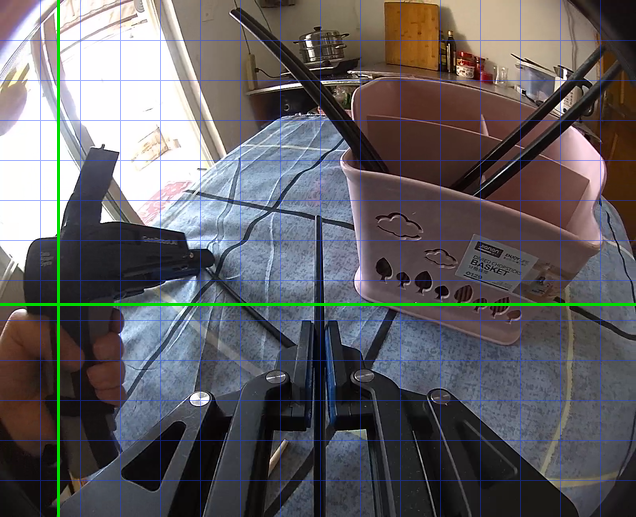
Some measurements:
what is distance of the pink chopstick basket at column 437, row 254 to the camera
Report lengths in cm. 12.0 cm
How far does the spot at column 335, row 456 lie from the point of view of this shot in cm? 11.8 cm
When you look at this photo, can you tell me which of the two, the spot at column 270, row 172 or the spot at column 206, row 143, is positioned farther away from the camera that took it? the spot at column 206, row 143
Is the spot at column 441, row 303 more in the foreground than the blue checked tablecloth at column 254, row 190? yes
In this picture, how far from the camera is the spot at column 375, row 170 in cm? 12.3 cm
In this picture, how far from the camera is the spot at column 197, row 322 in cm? 19.6 cm
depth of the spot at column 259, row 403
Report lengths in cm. 6.3 cm
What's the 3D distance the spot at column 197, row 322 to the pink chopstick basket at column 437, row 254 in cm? 19.6 cm
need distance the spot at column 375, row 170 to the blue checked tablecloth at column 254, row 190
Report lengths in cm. 22.2 cm
